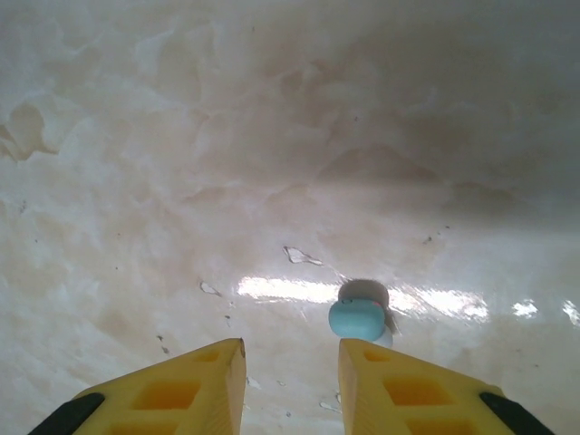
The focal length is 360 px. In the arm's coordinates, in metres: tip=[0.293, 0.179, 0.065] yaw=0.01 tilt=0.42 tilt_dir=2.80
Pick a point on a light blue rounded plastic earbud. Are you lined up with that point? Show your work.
Light blue rounded plastic earbud: at (353, 317)
Spot straight below the gripper: (345, 270)
Gap right in the picture ≈ 0.007 m
Gap up in the picture ≈ -0.012 m
Picture right, in the arm's axes = (cos(yaw), sin(yaw)) = (cos(0.01), sin(0.01)) = (1.000, 0.010)
Picture up, in the arm's axes = (-sin(yaw), cos(yaw)) = (-0.010, 1.000)
Move = gap right * picture right + gap up * picture up = 0.007 * (1.000, 0.010) + (-0.012) * (-0.010, 1.000) = (0.007, -0.012) m
New position = tip + move = (0.293, 0.179) + (0.007, -0.012) = (0.300, 0.167) m
Length of the move = sqrt(0.007^2 + (-0.012)^2) = 0.014 m
Lined up (within 0.02 m)? 0.014 < 0.02, so yes
